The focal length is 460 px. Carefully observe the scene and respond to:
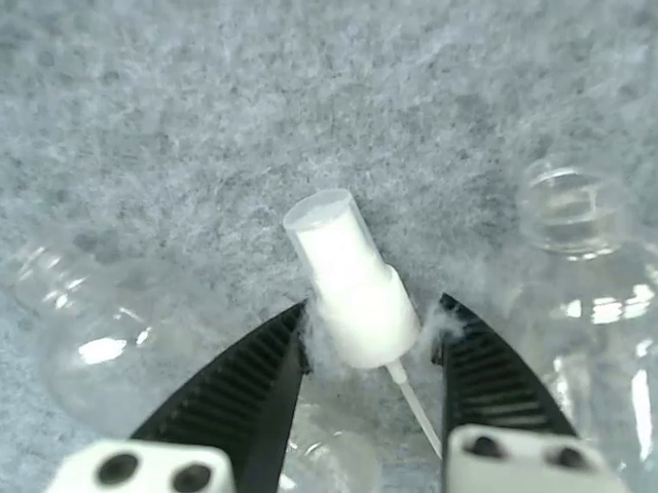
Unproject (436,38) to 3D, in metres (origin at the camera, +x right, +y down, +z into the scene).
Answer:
(0.023, -0.044, 0.098)

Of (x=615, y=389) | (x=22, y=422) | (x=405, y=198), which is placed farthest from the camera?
(x=22, y=422)

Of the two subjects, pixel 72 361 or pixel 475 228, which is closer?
pixel 475 228

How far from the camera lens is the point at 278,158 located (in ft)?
0.367

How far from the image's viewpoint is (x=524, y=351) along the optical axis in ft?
0.435

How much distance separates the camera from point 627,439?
146 millimetres

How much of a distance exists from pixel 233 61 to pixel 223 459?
79 mm

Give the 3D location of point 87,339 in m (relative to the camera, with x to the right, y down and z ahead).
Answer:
(-0.074, 0.029, 0.142)

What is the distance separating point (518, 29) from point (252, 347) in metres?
0.092

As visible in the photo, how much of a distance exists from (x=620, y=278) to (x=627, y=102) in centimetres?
4.8

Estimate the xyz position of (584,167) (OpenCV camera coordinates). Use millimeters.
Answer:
(61, -18, 111)

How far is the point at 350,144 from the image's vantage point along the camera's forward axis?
0.360 feet

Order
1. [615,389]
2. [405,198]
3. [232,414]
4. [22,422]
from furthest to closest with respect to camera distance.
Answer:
[22,422] → [615,389] → [405,198] → [232,414]

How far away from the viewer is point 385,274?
108 mm

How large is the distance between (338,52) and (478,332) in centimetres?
7.0

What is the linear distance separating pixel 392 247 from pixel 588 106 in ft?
0.181

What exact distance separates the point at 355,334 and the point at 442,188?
0.042 m

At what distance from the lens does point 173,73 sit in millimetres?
103

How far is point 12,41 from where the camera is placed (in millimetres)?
101

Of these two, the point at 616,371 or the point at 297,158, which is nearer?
the point at 297,158

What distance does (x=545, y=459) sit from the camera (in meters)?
0.074

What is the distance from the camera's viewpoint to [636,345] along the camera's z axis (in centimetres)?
13.0

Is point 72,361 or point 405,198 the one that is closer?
point 405,198
